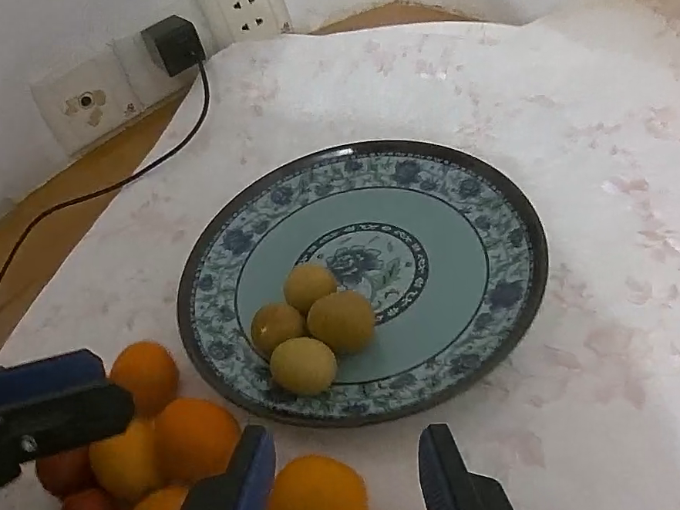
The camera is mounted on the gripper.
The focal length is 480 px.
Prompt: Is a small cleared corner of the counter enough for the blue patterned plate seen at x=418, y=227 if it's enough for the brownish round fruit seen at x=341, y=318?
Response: no

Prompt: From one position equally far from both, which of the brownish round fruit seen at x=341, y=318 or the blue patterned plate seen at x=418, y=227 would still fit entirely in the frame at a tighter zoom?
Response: the brownish round fruit

